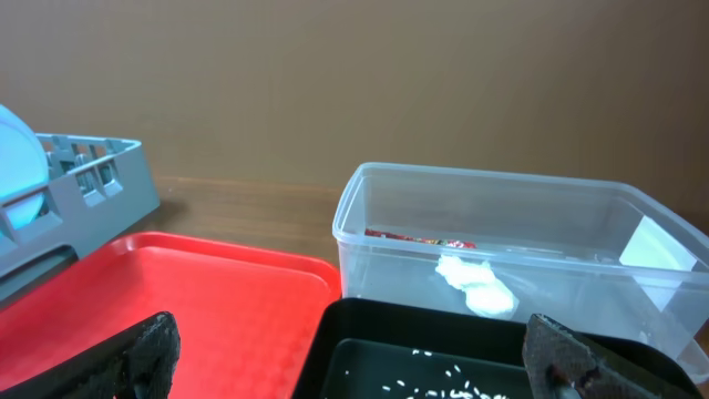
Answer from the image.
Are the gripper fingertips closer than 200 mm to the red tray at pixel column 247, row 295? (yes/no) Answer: no
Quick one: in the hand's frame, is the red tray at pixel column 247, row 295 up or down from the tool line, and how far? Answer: down 178 mm
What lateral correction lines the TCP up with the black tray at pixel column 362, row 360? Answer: right 9 mm
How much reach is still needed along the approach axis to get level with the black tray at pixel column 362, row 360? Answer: 150 mm
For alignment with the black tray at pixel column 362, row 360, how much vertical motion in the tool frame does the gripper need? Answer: down 182 mm
